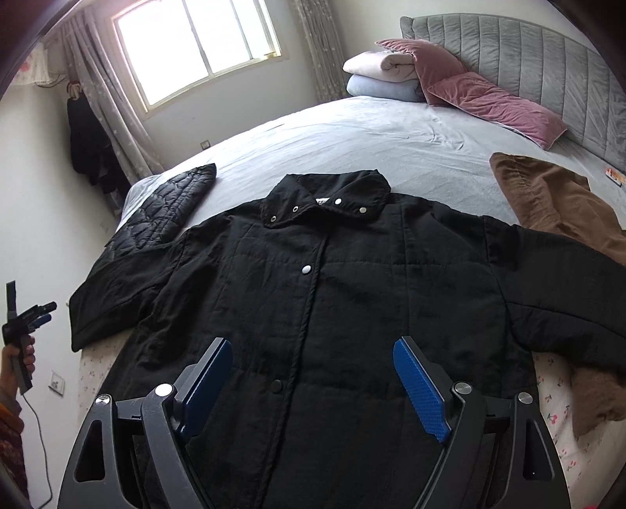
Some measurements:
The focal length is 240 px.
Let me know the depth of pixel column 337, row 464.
18.3 cm

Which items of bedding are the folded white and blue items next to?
The pink pillows

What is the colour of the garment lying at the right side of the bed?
Brown

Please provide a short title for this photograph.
Clothing Laid Out on a Bed

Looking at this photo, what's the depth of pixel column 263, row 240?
41.2 cm

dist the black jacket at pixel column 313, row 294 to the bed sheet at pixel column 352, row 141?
59.8 cm

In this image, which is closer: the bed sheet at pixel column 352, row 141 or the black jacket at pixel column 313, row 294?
the black jacket

